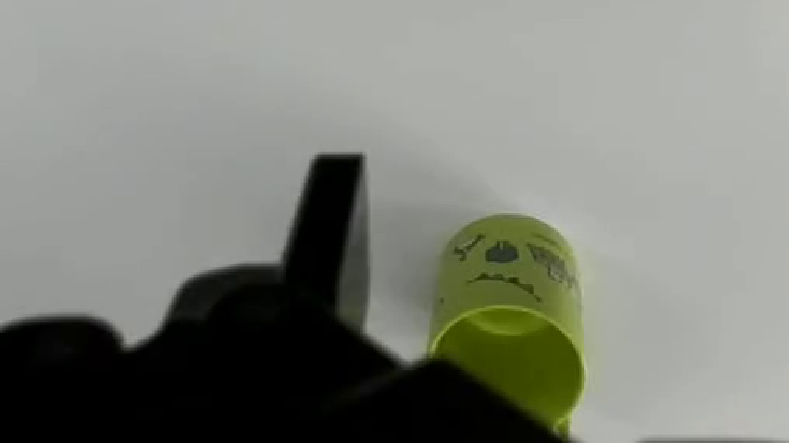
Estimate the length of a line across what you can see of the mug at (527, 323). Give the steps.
Actual size ≈ 7.8 cm
Opposite edges: (433, 311), (582, 331)
Size in pixels = √((582 − 433)² + (331 − 311)²) = 150 px
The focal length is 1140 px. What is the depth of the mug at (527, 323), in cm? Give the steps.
Depth = focal length × actual size ÷ size in pixels = 1140 × 7.8 ÷ 150 = 59.3 cm
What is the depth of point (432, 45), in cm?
63.4
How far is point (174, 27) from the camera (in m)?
0.640
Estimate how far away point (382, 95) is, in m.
0.647
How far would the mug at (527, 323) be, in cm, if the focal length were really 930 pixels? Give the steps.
Depth = focal length × actual size ÷ size in pixels = 930 × 7.8 ÷ 150 = 48.4 cm
